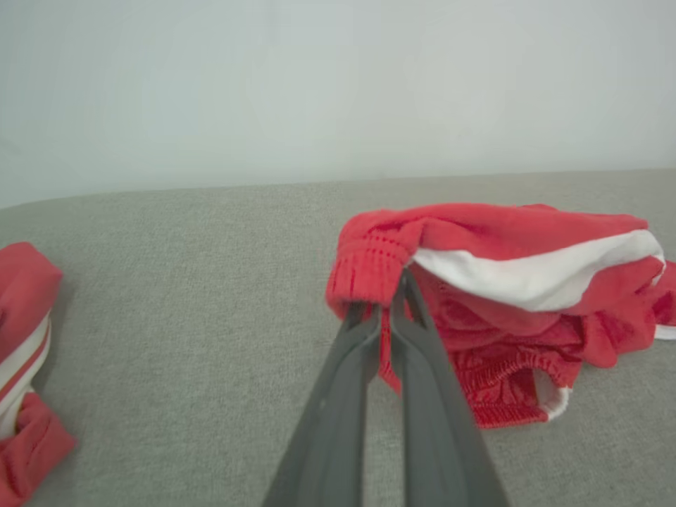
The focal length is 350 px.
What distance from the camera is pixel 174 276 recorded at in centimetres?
25.7

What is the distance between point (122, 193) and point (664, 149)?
822 mm

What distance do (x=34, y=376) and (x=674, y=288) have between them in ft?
1.282

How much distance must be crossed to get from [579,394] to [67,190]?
55.2 centimetres

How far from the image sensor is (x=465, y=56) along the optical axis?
0.396m

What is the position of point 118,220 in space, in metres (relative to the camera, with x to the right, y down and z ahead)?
(-0.186, -0.028, 0.312)

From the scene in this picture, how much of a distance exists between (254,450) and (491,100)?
1.545ft

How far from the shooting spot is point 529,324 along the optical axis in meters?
0.135

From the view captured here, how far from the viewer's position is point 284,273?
0.255 metres

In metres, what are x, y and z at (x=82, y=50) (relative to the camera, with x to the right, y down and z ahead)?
(-0.247, -0.197, 0.347)

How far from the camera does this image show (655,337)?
20.5 centimetres

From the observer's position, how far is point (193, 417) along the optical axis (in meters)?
0.185

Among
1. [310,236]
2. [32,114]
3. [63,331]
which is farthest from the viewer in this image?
[32,114]

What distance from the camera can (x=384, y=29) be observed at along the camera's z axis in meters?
0.366

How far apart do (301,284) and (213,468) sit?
0.115 metres

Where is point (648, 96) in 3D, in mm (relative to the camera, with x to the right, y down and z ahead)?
(481, -244, 464)

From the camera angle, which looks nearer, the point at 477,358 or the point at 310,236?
the point at 477,358

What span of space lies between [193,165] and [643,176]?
0.562 metres

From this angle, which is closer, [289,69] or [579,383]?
[579,383]

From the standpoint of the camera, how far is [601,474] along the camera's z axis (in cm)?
15.7

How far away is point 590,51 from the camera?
1.339 feet

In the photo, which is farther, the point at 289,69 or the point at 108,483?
the point at 289,69

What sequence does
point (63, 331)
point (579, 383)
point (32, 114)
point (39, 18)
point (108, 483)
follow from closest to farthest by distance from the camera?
point (108, 483) < point (579, 383) < point (63, 331) < point (39, 18) < point (32, 114)
